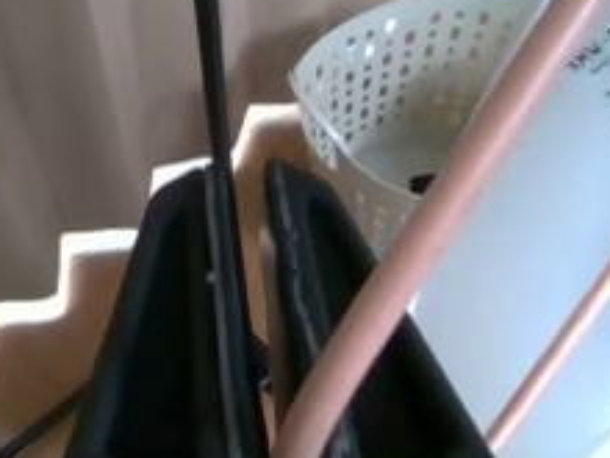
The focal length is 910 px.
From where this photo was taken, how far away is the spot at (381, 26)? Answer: 135 cm
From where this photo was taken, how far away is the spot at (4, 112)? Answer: 107 cm
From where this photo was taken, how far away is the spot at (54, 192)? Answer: 129 cm
